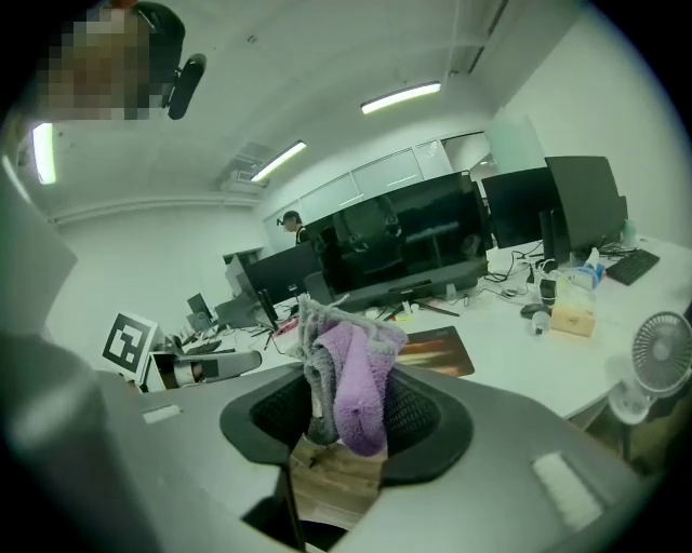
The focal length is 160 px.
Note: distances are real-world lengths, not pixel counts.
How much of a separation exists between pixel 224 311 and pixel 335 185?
2.839 meters

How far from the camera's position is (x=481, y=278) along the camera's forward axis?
0.652 metres

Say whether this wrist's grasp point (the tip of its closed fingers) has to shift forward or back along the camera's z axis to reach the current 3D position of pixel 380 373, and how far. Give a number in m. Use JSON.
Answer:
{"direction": "back", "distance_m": 0.018}

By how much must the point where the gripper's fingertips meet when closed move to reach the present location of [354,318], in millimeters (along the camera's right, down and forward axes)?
(12, -27, 0)

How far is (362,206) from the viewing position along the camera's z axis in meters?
0.538

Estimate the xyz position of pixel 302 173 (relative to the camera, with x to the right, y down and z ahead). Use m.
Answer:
(-0.920, -2.220, 3.005)

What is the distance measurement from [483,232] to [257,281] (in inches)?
53.10

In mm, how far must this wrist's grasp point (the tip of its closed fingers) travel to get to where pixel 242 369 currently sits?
160

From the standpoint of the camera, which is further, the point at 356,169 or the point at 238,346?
the point at 356,169

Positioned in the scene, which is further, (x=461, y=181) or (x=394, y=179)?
(x=394, y=179)

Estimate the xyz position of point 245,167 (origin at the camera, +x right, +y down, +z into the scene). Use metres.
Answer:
(-2.090, -2.330, 2.706)

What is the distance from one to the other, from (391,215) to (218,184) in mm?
4093

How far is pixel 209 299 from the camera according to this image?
243.6cm

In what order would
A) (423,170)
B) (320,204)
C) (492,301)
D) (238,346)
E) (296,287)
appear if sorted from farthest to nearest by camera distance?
(320,204) → (423,170) → (296,287) → (238,346) → (492,301)

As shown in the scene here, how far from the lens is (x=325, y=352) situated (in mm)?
89

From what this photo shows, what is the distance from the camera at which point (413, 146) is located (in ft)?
7.522

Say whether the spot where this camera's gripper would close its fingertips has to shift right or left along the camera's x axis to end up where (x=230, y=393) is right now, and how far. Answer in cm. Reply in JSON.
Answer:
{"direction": "left", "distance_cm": 4.3}

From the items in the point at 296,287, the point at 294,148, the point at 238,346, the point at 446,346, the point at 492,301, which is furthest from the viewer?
the point at 294,148

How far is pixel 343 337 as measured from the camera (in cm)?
9.5

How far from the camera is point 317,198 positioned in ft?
10.189

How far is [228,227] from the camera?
2996 millimetres

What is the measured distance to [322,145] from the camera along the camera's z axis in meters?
2.695

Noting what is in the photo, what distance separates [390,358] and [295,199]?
3.777 m

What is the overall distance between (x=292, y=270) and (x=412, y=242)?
37.04 inches

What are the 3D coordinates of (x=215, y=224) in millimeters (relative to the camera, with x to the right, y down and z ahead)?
(-2677, -1138, 2740)

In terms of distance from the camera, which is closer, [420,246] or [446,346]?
[446,346]

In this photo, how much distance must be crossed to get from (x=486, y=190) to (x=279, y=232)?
3799 millimetres
